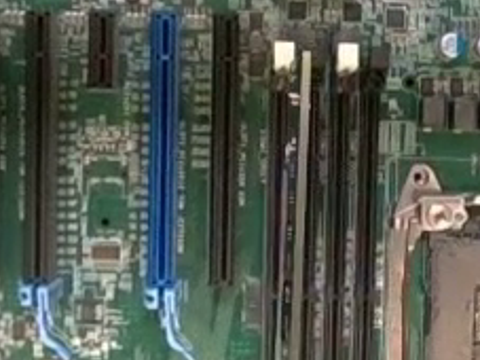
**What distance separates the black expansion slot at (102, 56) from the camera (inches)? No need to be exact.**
11

